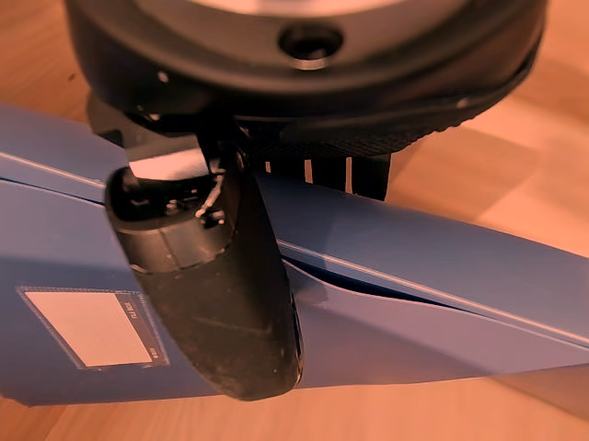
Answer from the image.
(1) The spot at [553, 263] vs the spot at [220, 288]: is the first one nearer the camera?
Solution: no
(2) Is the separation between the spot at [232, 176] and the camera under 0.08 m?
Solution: yes
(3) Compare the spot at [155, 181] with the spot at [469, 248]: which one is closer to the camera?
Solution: the spot at [155, 181]
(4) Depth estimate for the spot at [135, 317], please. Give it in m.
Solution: 0.123 m
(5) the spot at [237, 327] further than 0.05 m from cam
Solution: yes
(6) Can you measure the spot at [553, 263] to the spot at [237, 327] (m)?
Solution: 0.112 m
